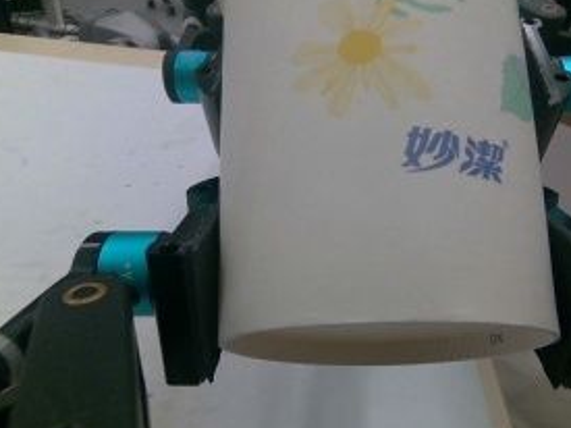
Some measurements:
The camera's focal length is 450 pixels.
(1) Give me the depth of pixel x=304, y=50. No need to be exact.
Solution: ~67 mm
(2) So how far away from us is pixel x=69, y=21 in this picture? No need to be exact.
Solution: ~2403 mm
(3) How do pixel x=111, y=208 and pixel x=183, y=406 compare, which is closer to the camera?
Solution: pixel x=183, y=406
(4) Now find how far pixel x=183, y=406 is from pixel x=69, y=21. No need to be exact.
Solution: ~2674 mm
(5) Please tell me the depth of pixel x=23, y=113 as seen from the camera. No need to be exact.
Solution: ~408 mm
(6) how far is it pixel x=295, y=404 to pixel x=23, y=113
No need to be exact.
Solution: ~353 mm
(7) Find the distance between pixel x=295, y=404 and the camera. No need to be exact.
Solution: ~203 mm
